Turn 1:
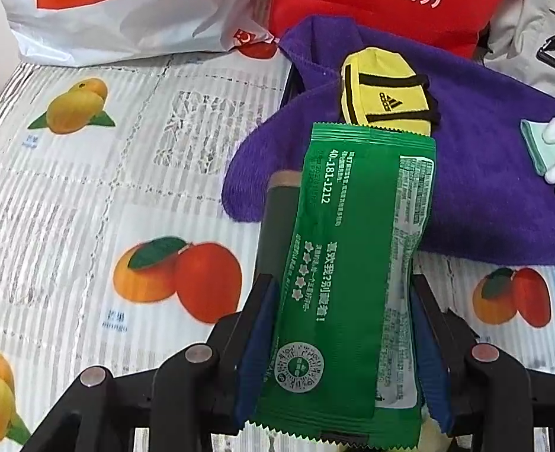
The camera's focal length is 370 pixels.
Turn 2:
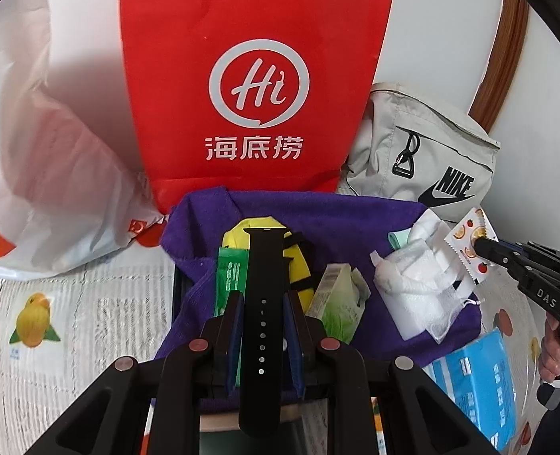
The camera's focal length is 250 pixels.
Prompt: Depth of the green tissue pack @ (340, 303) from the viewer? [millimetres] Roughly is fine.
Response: About 186 mm.

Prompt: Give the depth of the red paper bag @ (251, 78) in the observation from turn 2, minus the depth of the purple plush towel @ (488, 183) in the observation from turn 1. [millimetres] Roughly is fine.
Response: -107 mm.

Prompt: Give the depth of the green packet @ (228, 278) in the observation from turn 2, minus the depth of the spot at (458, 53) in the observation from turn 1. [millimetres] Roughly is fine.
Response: -118 mm.

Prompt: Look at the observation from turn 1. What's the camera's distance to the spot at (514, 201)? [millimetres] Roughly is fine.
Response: About 277 mm.

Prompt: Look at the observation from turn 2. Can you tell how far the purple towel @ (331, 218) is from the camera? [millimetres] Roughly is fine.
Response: About 302 mm.

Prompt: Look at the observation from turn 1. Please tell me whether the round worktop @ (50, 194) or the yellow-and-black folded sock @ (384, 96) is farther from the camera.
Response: The yellow-and-black folded sock.

